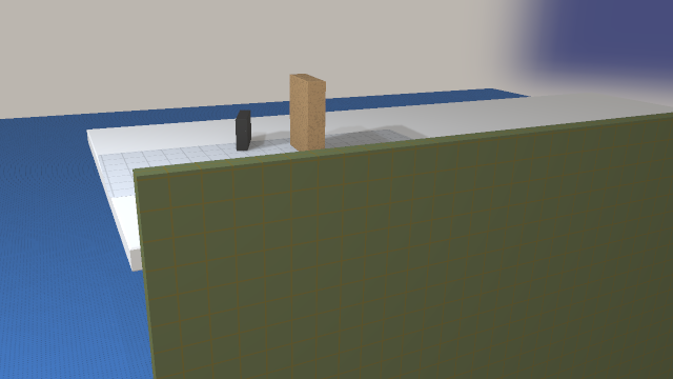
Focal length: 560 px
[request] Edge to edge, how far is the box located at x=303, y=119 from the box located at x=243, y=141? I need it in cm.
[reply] 7.8
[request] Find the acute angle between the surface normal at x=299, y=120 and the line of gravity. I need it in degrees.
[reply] 90
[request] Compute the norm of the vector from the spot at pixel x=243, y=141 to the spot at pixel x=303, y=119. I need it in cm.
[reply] 12.4
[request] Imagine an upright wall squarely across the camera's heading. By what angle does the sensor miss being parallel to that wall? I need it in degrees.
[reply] 19
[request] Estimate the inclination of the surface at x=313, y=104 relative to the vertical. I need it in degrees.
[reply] 0
